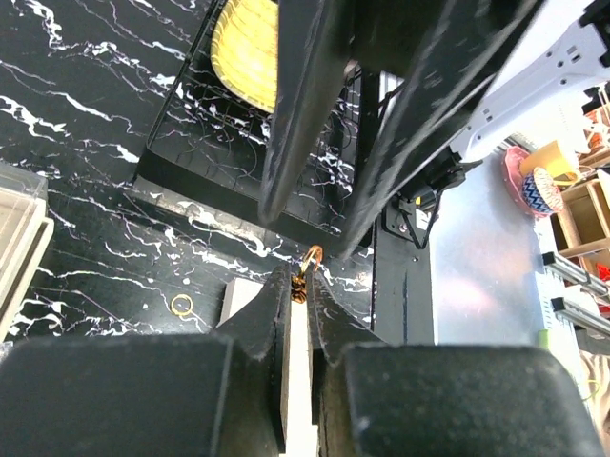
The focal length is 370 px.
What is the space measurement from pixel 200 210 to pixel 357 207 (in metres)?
0.35

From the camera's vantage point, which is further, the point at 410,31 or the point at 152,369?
the point at 410,31

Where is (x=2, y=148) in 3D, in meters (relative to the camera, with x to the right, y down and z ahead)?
(-0.288, -0.080, 0.348)

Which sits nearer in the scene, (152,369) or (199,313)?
(152,369)

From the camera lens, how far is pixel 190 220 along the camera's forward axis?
425 mm

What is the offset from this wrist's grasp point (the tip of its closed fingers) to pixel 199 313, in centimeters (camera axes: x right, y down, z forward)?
(-11.1, 6.8, 24.5)

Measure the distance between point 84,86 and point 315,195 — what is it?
31.4cm

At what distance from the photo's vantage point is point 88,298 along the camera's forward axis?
343 millimetres

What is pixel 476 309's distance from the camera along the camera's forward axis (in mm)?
655

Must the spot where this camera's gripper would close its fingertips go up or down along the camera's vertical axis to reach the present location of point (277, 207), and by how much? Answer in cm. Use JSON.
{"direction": "up", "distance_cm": 2.8}

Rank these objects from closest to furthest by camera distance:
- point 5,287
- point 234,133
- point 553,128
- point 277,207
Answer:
point 277,207, point 5,287, point 234,133, point 553,128

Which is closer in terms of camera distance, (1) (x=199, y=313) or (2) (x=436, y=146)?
(2) (x=436, y=146)

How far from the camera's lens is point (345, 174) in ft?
1.95

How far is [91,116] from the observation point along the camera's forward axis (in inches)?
15.93

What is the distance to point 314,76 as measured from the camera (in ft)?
0.35

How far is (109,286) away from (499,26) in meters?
0.37

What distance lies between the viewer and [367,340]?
0.264ft

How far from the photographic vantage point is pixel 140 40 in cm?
47.4

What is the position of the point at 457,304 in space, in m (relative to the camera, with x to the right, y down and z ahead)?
(0.257, 0.123, 0.631)

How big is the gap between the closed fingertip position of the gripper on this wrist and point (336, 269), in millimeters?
372

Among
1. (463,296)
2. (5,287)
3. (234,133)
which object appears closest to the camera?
(5,287)

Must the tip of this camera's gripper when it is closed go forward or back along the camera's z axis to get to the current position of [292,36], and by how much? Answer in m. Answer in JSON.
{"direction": "back", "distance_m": 0.046}

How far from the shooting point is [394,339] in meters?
0.08

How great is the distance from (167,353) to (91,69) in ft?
1.63

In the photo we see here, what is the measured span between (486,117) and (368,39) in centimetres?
38.5

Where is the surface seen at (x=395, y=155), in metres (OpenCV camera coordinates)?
(0.026, -0.022, 0.107)
